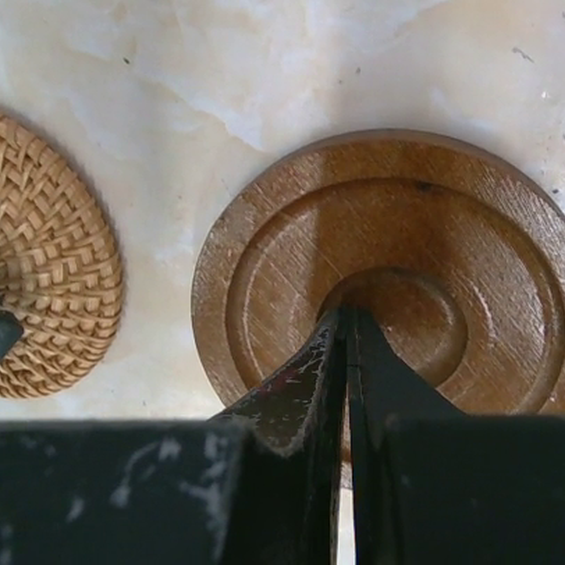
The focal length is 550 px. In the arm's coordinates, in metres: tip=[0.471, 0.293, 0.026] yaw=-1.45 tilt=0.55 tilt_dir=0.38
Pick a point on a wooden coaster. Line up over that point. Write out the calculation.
Wooden coaster: at (415, 227)
Going straight down, the gripper lands at: (350, 302)
Error right in the picture ≈ 0.017 m
Error up in the picture ≈ 0.026 m
Picture right, in the arm's axes = (cos(yaw), sin(yaw)) = (cos(-1.45), sin(-1.45)) = (0.121, -0.993)
Picture up, in the arm's axes = (-sin(yaw), cos(yaw)) = (0.993, 0.121)
Move = error right * picture right + error up * picture up = 0.017 * (0.121, -0.993) + 0.026 * (0.993, 0.121) = (0.028, -0.014) m
New position = tip + move = (0.471, 0.293) + (0.028, -0.014) = (0.499, 0.279) m
Distance to move = sqrt(0.028^2 + (-0.014)^2) = 0.031 m
Lined up before moving (within 0.02 m)? 0.031 >= 0.02, so no
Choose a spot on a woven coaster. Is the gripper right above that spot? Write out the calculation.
Woven coaster: at (7, 217)
Going straight down, the gripper lands at: (350, 302)
Error right in the picture ≈ -0.096 m
Error up in the picture ≈ 0.022 m
Picture right, in the arm's axes = (cos(yaw), sin(yaw)) = (cos(-1.45), sin(-1.45)) = (0.121, -0.993)
Picture up, in the arm's axes = (-sin(yaw), cos(yaw)) = (0.993, 0.121)
Move = error right * picture right + error up * picture up = -0.096 * (0.121, -0.993) + 0.022 * (0.993, 0.121) = (0.010, 0.098) m
New position = tip + move = (0.471, 0.293) + (0.010, 0.098) = (0.481, 0.391) m
Distance to move = sqrt(0.010^2 + 0.098^2) = 0.099 m
Lined up (within 0.02 m)? 0.099 >= 0.02, so no
